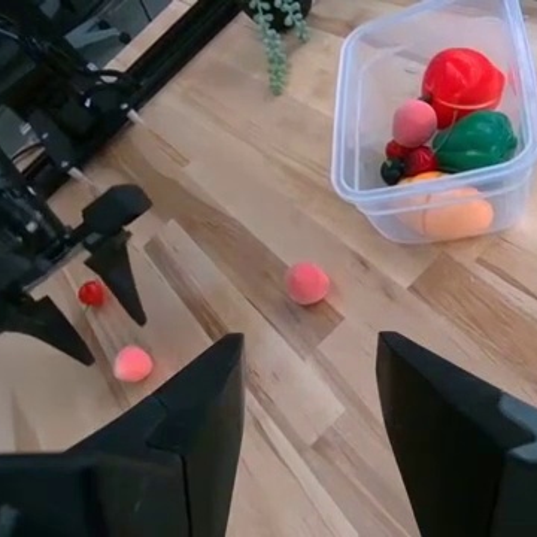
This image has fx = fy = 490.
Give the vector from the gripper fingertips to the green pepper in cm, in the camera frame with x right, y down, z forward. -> (12.5, -10.2, 21.4)
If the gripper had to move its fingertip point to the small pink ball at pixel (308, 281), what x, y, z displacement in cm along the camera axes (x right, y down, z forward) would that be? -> (1.6, -1.0, 25.3)
